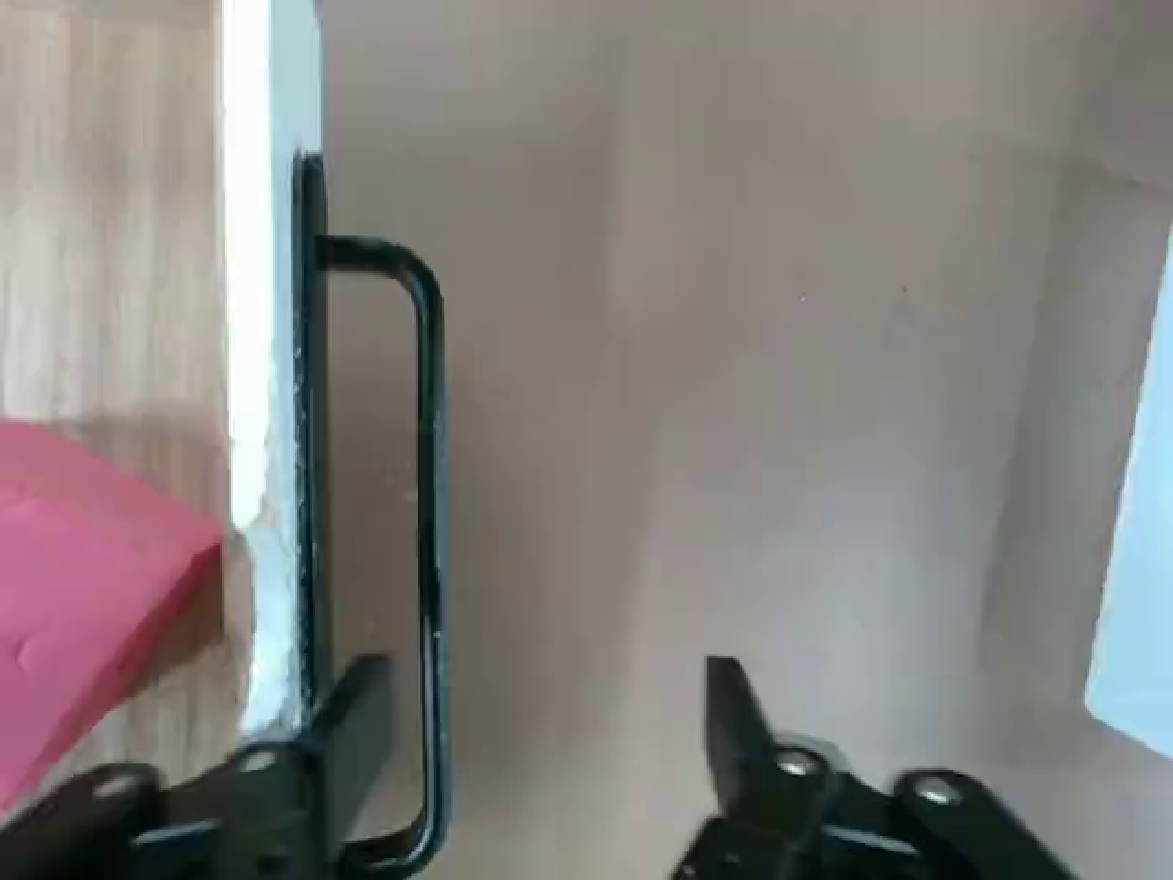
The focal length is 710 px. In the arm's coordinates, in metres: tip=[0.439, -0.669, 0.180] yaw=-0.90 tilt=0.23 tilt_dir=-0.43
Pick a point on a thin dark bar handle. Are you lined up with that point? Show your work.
Thin dark bar handle: pixel (400, 853)
Spot straight below the gripper: (501, 552)
Gap right in the picture ≈ -0.033 m
Gap up in the picture ≈ -0.037 m
Picture right, in the arm's axes = (cos(yaw), sin(yaw)) = (cos(-0.90), sin(-0.90)) = (0.622, -0.783)
Picture up, in the arm's axes = (-sin(yaw), cos(yaw)) = (0.783, 0.622)
Move = gap right * picture right + gap up * picture up = -0.033 * (0.622, -0.783) + (-0.037) * (0.783, 0.622) = (-0.049, 0.003) m
Target = tip + move = (0.439, -0.669) + (-0.049, 0.003) = (0.390, -0.666) m
Distance to move = sqrt((-0.049)^2 + 0.003^2) = 0.049 m
Lined up (within 0.02 m)? 0.049 >= 0.02, so no
